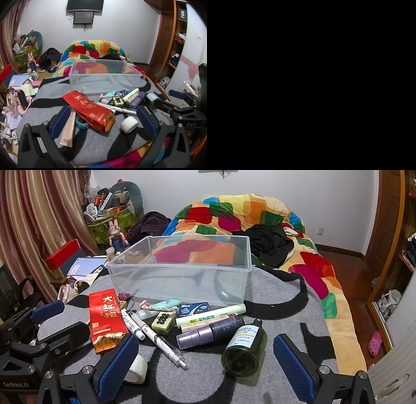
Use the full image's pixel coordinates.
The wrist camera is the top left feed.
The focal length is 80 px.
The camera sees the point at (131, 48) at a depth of 192.7 centimetres.
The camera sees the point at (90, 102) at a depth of 19.7 centimetres.
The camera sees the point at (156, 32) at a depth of 166.0 centimetres.
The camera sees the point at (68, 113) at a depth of 9.6 centimetres.
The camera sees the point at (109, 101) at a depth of 22.4 centimetres.
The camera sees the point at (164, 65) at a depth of 114.0 centimetres.
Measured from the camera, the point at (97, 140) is 13.4 centimetres away.
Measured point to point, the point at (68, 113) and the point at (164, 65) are 163.0 centimetres apart.
